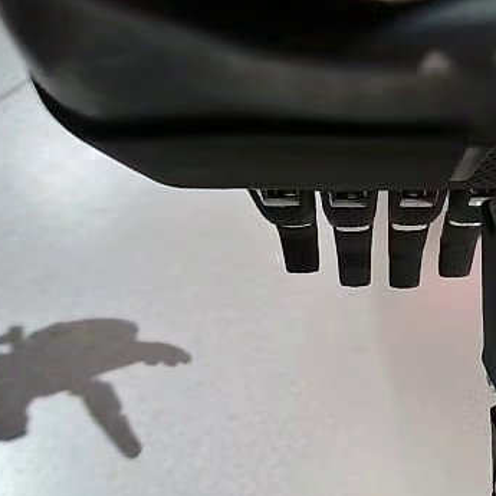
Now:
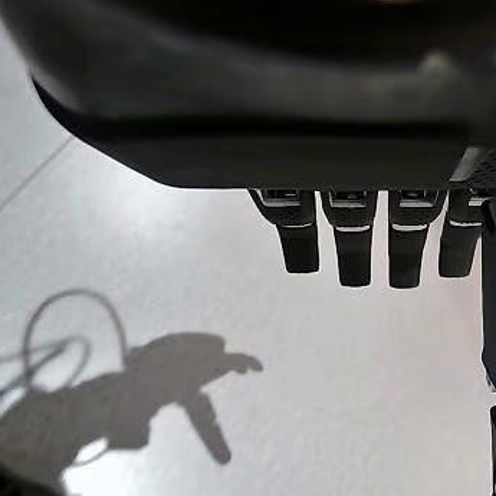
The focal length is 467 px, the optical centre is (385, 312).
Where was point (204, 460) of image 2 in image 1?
[97, 463]
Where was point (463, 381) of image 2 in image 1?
[378, 401]
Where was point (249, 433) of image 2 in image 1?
[151, 436]
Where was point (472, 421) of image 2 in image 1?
[385, 438]
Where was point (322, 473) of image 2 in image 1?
[225, 483]
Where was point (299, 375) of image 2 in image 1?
[213, 381]
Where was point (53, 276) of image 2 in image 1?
out of view
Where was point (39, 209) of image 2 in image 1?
out of view
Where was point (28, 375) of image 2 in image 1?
out of view
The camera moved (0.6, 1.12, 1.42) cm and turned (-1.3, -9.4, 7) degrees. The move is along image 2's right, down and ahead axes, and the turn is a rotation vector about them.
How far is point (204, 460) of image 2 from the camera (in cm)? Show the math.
Match in image 1: (97, 463)
Lens distortion: small
Without the rotation = (97, 463) rotated by (1.3, 9.4, -7) degrees = (213, 467)
Parallax in x = 213 - 204 = 9 px, too small to triangulate
Depth ≈ 57.7 cm
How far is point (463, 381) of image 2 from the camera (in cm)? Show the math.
Match in image 1: (378, 401)
Lens distortion: small
Without the rotation = (378, 401) rotated by (1.3, 9.4, -7) degrees = (465, 387)
Parallax in y = 387 - 381 = 6 px, too small to triangulate
Depth ≈ 81.1 cm
